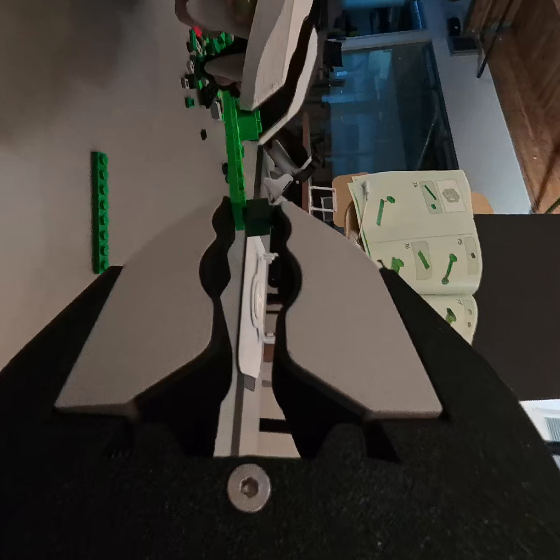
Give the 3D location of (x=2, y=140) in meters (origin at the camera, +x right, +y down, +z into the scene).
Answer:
(-0.105, -0.053, 0.127)

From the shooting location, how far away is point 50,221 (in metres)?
0.155

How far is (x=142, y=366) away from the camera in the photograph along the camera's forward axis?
0.070 m

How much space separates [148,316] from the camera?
0.261 ft

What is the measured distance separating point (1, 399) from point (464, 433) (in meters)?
0.077

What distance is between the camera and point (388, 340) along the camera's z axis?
0.261 ft

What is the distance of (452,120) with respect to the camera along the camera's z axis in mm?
4748

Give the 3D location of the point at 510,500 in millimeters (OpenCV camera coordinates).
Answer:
(32, 30, 59)

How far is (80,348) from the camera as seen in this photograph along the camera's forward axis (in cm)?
7.2

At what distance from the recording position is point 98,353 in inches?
2.82

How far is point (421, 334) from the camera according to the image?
81mm

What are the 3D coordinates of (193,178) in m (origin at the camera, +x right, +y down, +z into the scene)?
(-0.080, -0.096, 0.328)

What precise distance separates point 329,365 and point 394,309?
0.022 metres

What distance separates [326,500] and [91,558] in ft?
0.095

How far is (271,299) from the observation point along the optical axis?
2.077 metres
